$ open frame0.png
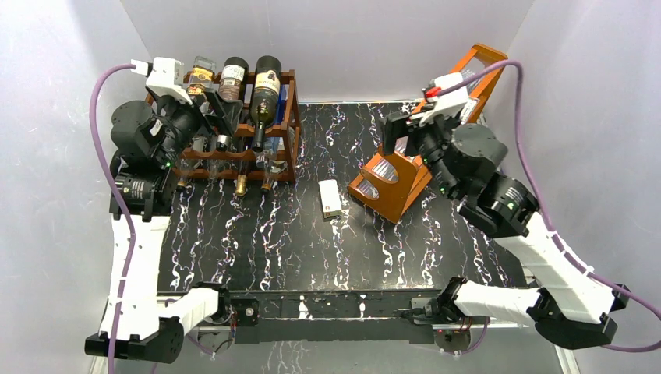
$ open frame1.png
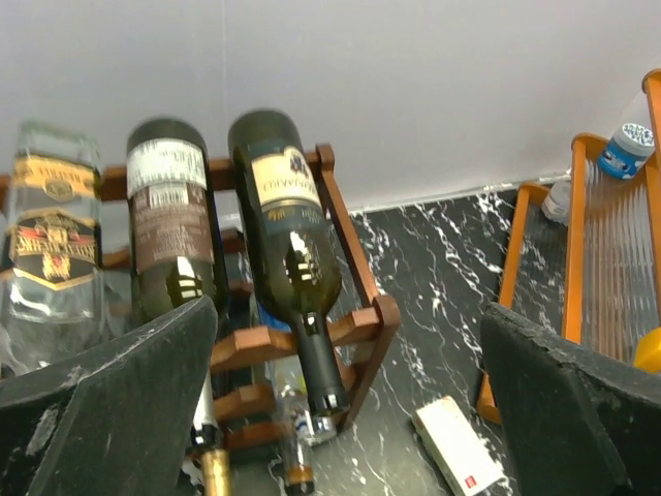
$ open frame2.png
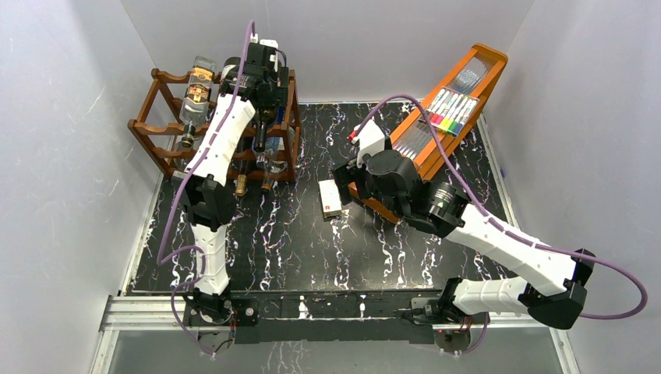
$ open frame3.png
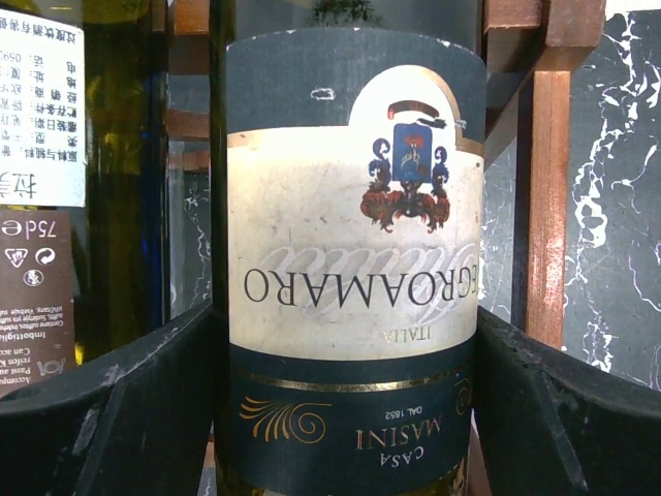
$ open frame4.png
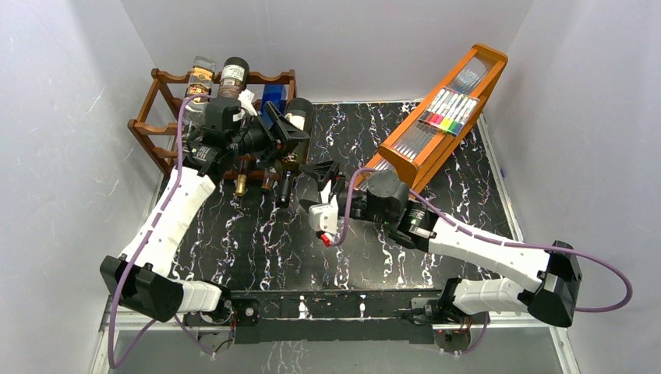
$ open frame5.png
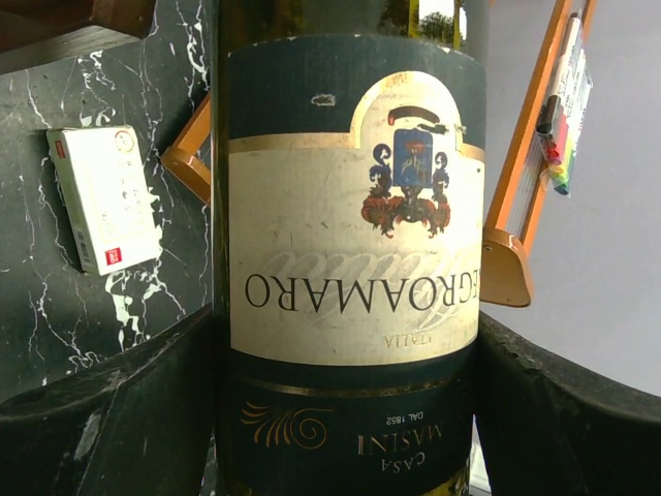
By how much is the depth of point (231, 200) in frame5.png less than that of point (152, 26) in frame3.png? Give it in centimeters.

3.7 cm

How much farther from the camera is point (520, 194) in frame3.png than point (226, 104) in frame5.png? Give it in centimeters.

4.7 cm

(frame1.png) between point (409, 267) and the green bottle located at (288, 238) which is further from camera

Point (409, 267)

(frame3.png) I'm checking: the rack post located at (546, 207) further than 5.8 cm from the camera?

Yep

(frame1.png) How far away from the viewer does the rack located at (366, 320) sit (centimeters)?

Approx. 36.4 cm

